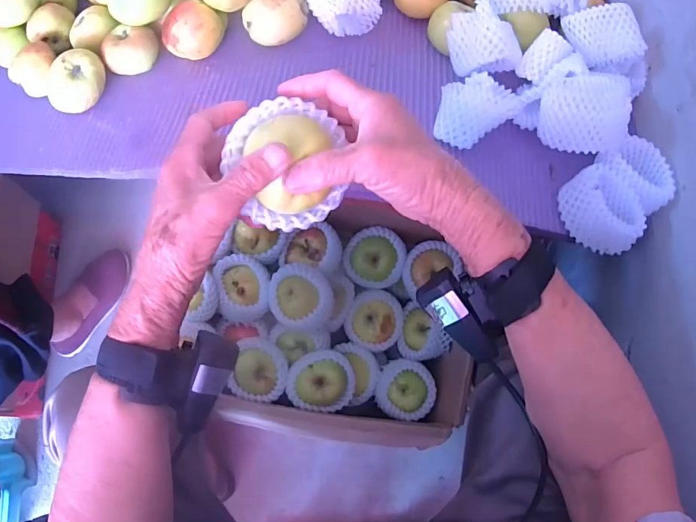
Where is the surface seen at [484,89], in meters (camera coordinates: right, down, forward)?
(0.122, -0.147, 0.377)

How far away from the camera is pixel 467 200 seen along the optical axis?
26.7 centimetres

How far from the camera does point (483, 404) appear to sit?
379mm

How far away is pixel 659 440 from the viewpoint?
9.64 inches

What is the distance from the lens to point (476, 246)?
0.275 m

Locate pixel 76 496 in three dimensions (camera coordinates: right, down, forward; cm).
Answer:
(-16.5, 15.0, 22.9)

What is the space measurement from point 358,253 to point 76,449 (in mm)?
458

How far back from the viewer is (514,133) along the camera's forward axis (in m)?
0.427

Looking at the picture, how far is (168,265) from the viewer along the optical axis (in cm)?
25.4

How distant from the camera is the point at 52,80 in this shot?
14.63 inches

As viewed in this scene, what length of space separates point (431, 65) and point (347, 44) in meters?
0.091

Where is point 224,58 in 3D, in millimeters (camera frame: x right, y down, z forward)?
(-123, -211, 440)

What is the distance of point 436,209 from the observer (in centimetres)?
27.1

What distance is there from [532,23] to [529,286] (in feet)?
1.066

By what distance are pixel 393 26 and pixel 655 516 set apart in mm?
488

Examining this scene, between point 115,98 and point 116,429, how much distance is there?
0.339m

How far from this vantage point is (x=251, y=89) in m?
0.433

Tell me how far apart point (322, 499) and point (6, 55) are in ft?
2.632
